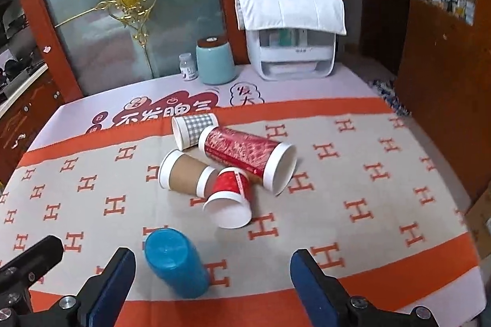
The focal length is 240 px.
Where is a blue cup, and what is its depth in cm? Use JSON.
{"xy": [172, 256], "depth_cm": 26.7}
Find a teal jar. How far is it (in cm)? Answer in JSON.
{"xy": [216, 66], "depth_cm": 65.8}
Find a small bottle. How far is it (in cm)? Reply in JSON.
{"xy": [187, 66], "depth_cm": 72.2}
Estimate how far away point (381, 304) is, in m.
0.268
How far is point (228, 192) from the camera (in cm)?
35.5
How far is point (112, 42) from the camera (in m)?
0.730
